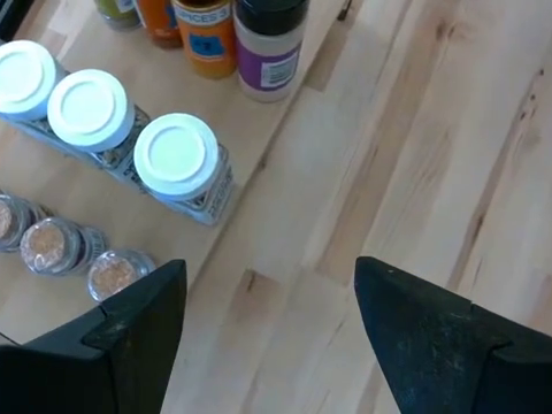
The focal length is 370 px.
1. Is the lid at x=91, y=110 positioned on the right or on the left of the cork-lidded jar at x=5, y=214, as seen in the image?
right
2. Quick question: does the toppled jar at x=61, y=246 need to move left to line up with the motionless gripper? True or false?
false
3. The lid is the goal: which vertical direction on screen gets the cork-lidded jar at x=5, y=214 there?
up
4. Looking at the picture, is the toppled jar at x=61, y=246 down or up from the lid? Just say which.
down
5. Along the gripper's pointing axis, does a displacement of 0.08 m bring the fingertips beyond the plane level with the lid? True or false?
false
